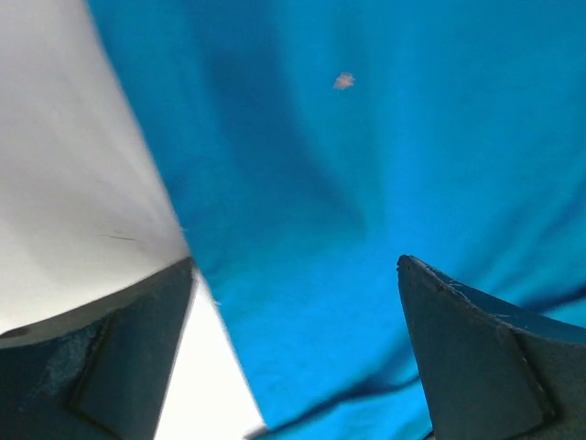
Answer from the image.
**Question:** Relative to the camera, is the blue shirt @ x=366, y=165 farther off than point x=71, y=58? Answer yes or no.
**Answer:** yes

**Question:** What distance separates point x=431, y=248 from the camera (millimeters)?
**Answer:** It's roughly 188 millimeters from the lens.

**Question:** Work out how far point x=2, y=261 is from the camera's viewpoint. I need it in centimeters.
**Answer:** Roughly 13.0 centimeters.

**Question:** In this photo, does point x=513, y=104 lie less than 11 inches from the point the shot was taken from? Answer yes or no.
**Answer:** yes

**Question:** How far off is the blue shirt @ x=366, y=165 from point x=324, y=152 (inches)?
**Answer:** Somewhere around 0.8 inches.

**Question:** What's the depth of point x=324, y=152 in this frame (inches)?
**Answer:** About 5.6 inches.

